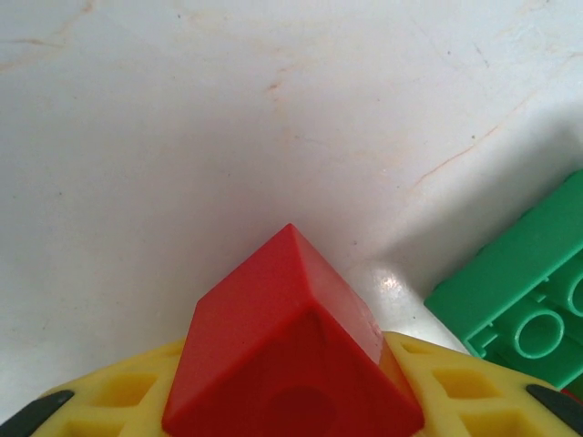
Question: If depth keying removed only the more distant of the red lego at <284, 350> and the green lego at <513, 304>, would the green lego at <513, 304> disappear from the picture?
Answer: Yes

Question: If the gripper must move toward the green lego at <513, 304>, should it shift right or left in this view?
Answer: Right

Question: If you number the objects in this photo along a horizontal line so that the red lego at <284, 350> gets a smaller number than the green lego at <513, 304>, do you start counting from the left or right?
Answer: Left

